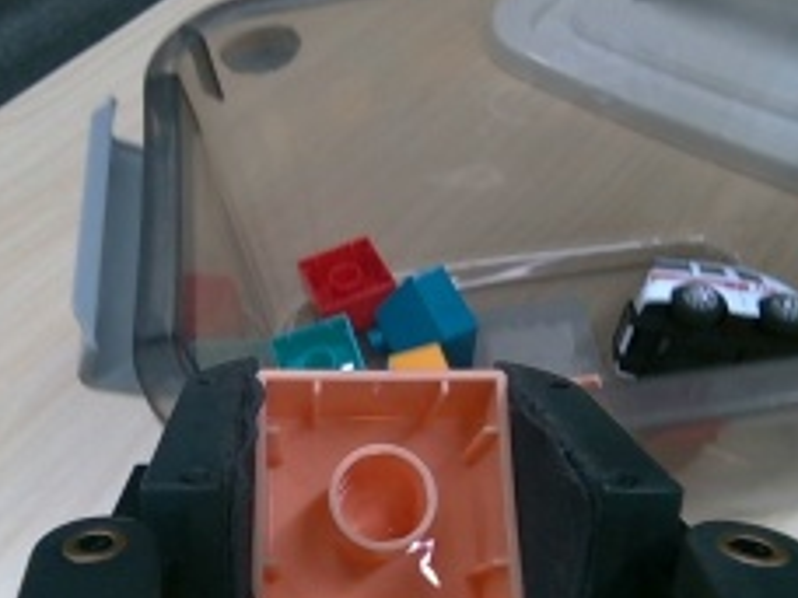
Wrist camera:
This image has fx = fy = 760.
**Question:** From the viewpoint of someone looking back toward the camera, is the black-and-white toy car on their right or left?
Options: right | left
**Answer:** left

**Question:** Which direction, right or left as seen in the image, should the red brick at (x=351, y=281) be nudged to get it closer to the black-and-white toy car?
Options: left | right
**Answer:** right

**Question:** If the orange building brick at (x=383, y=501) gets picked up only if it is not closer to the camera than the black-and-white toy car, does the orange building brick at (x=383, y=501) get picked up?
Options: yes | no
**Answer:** no

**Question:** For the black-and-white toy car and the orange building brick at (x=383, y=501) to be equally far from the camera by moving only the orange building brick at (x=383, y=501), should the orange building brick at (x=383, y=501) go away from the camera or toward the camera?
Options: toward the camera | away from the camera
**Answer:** away from the camera

